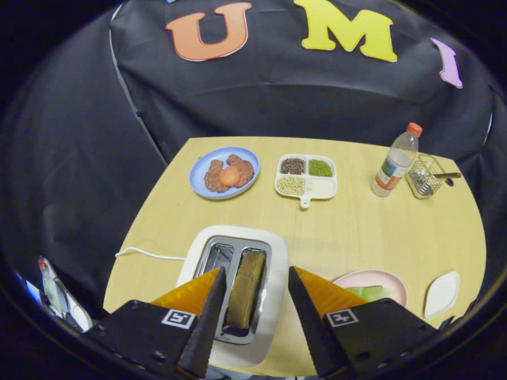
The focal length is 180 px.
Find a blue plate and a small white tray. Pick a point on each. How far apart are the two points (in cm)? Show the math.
Blue plate: pixel (219, 154), depth: about 54.5 cm
Small white tray: pixel (321, 185), depth: about 44.1 cm
Gap in the image plane: about 30.6 cm
Depth gap = 54.5 - 44.1 = 10.4 cm
Distance = sqrt(gap in the image plane^2 + depth gap^2) = sqrt(30.6^2 + 10.4^2) = 32.3 cm
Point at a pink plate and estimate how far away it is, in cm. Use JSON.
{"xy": [366, 277], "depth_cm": 26.2}
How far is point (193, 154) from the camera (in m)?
0.59
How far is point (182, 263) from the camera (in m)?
0.34
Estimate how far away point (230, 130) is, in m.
0.71
